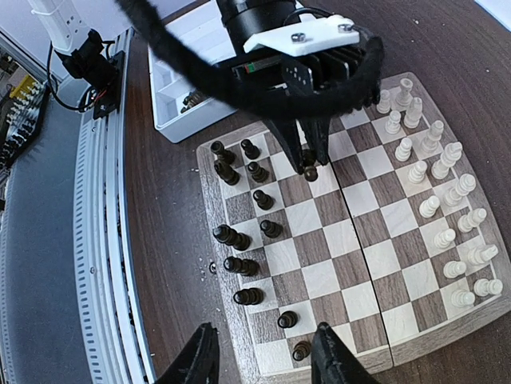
Operator: fingertips to the board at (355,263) under 40 cm? Answer yes or no.
Robot: yes
Operator: What left-right shift would put the TCP in line with the small dark brown wooden pawn at (265,202)? Use a full sentence.
Robot: To line the gripper up with the small dark brown wooden pawn at (265,202), it needs to move 0.3 cm right.
Operator: I'd like the distance from the camera to the small dark brown wooden pawn at (265,202). Use a full sentence.
Robot: The estimated depth of the small dark brown wooden pawn at (265,202) from the camera is 26.3 cm.
